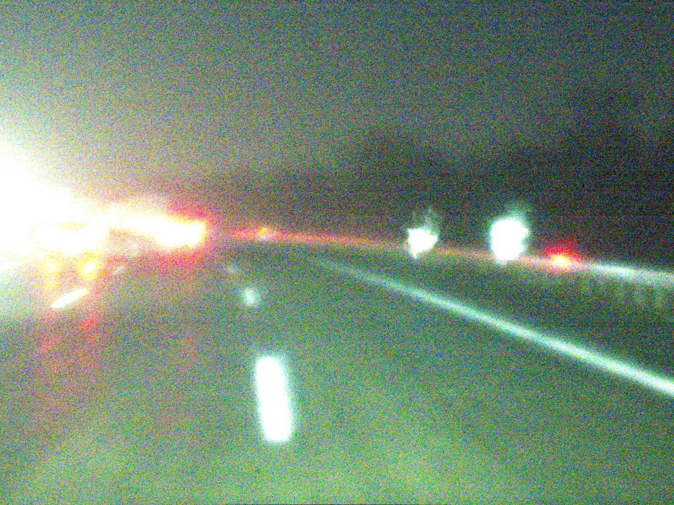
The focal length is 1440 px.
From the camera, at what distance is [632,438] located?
1060cm

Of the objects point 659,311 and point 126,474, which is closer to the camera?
point 126,474

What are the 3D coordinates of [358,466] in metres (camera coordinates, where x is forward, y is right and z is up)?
(9.36, 0.14, -1.38)

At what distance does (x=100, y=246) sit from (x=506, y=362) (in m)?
39.4

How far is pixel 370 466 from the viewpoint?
933cm

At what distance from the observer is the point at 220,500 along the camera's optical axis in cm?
809

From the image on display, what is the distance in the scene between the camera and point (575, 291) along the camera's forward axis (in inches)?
1270

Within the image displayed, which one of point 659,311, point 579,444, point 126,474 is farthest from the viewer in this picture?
point 659,311

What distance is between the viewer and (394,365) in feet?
51.9

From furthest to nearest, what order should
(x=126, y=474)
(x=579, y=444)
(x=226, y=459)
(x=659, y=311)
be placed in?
(x=659, y=311) > (x=579, y=444) > (x=226, y=459) > (x=126, y=474)

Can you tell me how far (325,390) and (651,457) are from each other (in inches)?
163

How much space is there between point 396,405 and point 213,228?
64.3 meters

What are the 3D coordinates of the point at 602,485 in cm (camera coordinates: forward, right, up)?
(871, 160, -139)

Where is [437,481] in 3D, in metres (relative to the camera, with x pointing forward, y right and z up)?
(8.81, 0.62, -1.39)

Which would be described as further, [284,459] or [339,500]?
[284,459]

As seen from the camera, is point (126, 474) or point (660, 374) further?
point (660, 374)

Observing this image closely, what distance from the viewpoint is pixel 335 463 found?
9.34 meters

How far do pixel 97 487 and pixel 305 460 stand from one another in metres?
1.61

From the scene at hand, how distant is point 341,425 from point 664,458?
2.75 metres

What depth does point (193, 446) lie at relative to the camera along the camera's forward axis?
32.7 feet

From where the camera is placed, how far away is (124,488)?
8.47 metres

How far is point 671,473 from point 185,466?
3.06 metres

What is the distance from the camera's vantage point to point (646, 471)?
30.1 ft
